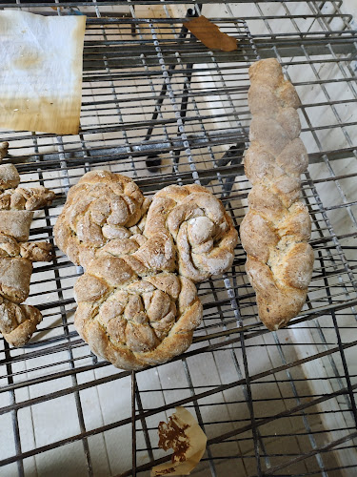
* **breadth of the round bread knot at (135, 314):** 13.4 centimetres.
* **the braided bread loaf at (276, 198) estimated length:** 32.7 centimetres.
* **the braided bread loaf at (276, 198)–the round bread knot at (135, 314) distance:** 22.7 centimetres.
